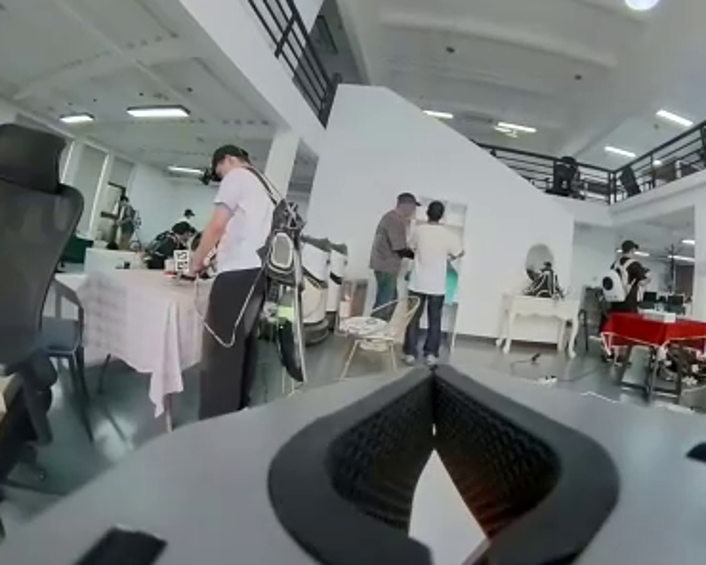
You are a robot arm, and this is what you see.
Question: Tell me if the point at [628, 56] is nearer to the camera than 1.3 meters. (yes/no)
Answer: No.

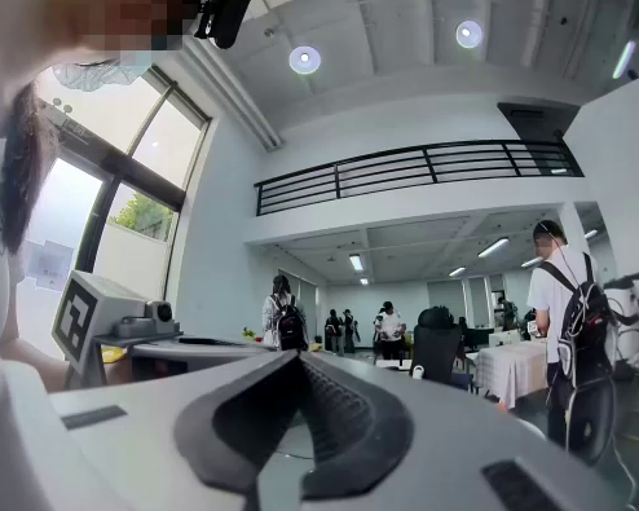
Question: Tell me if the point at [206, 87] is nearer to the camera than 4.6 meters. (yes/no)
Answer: Yes.

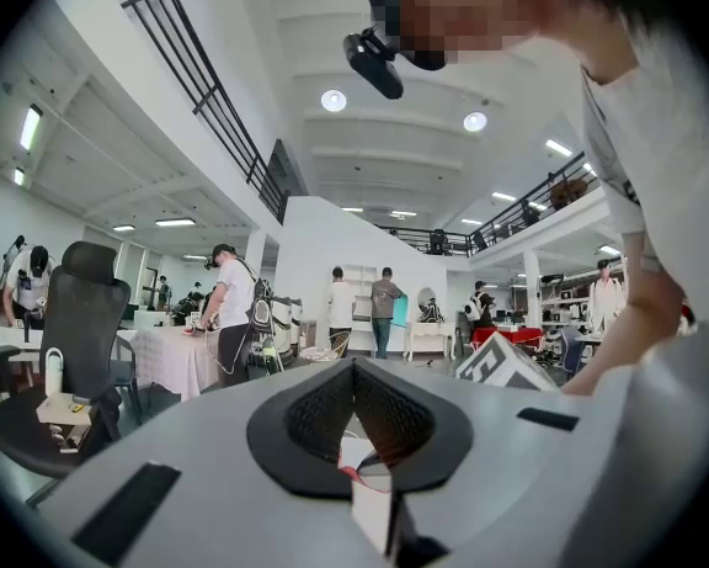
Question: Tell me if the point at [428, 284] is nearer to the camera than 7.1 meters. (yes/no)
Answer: Yes.

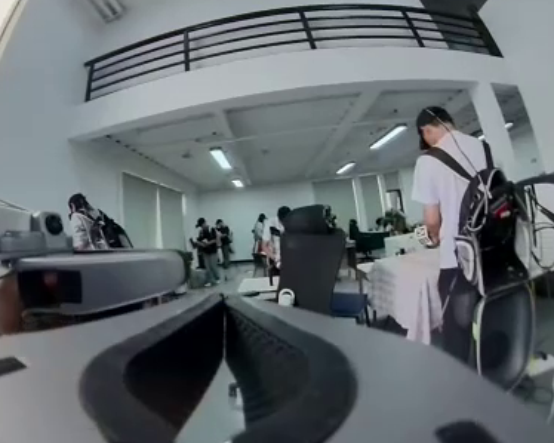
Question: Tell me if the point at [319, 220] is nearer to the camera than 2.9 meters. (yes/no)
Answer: Yes.

